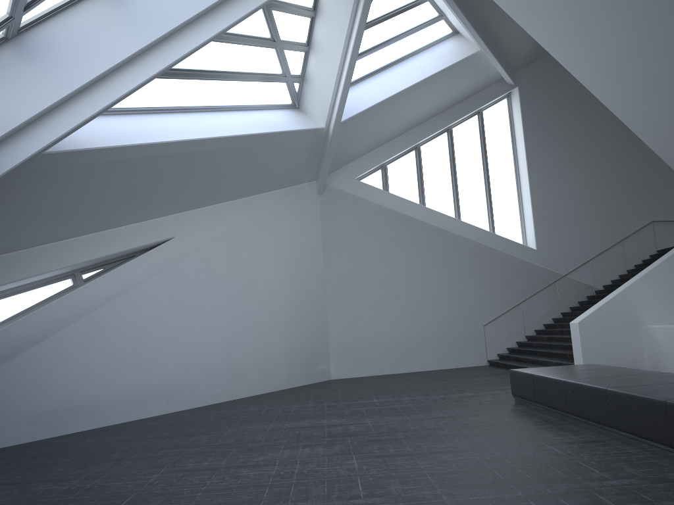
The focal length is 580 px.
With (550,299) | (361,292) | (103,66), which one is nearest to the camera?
(103,66)

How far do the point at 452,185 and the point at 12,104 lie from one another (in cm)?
1458

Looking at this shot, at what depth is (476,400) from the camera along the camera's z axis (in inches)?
415

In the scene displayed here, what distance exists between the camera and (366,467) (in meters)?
6.06

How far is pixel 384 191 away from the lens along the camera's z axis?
730 inches

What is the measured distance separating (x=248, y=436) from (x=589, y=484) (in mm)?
4912

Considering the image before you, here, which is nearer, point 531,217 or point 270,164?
point 270,164

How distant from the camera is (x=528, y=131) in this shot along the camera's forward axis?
2056 centimetres

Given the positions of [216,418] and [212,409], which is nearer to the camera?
[216,418]

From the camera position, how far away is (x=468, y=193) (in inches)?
794

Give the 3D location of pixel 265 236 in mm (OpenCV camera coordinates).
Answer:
(-1864, -421, 15233)

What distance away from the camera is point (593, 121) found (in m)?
21.5

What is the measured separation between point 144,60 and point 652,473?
863 centimetres

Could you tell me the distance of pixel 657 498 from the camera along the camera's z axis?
445 centimetres

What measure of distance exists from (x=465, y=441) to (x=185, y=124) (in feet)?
27.8

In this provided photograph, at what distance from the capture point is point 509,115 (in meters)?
21.1

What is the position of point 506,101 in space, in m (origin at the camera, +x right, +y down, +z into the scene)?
(6.15, -5.48, 21.19)

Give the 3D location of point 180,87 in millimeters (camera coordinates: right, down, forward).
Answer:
(-3242, -3433, 12104)

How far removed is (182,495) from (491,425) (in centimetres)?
435

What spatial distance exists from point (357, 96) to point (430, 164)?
165 inches

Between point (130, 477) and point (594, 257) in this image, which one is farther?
point (594, 257)

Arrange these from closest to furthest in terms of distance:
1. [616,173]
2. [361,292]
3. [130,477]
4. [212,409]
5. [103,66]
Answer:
[130,477]
[103,66]
[212,409]
[361,292]
[616,173]

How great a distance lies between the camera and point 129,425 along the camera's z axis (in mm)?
10281
